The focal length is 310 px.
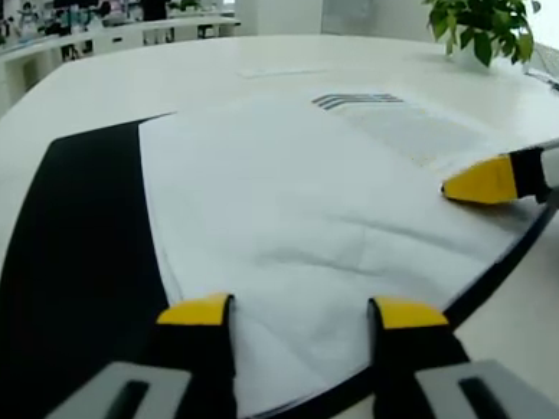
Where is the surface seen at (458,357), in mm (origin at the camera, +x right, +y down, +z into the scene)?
(49, 45, 69)

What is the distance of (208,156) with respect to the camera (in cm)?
23.3

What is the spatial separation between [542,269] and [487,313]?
6.0cm

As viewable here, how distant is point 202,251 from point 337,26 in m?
3.81

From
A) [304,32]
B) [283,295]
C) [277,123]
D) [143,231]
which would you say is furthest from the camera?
[304,32]

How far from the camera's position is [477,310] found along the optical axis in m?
0.12

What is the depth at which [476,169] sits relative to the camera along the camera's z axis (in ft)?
0.50

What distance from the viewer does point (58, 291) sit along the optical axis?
0.12 metres

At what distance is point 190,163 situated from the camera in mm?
225

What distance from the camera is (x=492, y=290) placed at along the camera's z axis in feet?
0.42

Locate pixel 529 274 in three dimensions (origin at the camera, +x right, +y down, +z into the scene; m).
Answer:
(0.146, 0.047, 0.132)

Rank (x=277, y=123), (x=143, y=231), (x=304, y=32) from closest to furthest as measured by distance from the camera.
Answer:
(x=143, y=231) → (x=277, y=123) → (x=304, y=32)

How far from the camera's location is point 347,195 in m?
0.19

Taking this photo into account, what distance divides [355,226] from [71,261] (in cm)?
16.3

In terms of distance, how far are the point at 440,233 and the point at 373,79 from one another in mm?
391

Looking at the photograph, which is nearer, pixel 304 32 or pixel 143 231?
pixel 143 231

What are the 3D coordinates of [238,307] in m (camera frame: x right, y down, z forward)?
(-0.018, 0.043, 0.128)

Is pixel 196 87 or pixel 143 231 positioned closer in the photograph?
pixel 143 231

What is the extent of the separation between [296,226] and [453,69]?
0.73 meters

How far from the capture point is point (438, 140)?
0.25 meters

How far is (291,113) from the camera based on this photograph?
11.72 inches

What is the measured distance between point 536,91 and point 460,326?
0.86 meters

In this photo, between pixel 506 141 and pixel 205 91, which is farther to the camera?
pixel 205 91
